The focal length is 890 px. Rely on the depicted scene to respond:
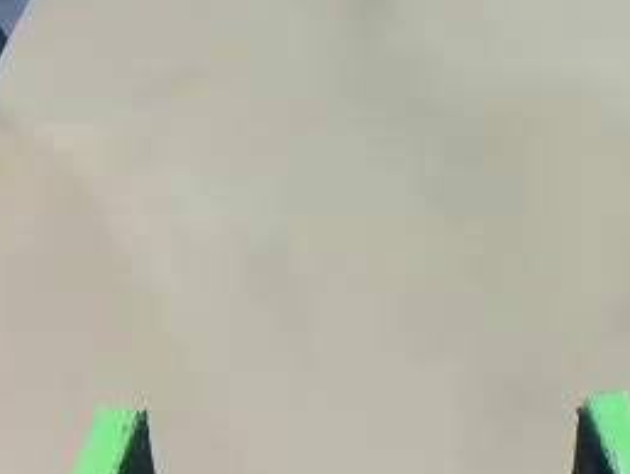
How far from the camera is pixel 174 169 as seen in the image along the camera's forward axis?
1.754ft

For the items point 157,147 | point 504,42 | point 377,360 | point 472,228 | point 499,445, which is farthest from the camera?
point 504,42

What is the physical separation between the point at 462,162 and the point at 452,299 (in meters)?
0.101

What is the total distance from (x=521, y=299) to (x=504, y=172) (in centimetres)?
9.2

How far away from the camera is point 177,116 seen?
566 mm

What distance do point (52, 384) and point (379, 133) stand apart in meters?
0.245

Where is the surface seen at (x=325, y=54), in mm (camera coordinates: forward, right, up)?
(595, 7, 123)

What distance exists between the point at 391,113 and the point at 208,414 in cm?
23.1

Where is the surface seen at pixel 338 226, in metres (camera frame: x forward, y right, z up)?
(0.494, 0.013, 0.006)

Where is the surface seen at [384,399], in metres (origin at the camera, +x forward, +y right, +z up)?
(0.419, 0.033, -0.078)

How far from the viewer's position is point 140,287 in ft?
1.563

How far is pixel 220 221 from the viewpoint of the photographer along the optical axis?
1.650ft

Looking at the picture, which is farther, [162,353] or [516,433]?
[162,353]

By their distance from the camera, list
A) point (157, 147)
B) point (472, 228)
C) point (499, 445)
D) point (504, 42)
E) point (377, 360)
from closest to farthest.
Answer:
point (499, 445)
point (377, 360)
point (472, 228)
point (157, 147)
point (504, 42)

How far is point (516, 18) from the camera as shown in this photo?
0.608m

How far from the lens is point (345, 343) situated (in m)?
0.441

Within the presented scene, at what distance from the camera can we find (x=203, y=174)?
0.528 meters

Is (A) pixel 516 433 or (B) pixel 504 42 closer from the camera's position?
(A) pixel 516 433

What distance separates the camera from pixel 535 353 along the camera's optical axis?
427 millimetres

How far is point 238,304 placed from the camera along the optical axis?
464mm

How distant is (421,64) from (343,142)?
90 millimetres

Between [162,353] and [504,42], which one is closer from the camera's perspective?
[162,353]

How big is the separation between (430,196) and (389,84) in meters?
0.104
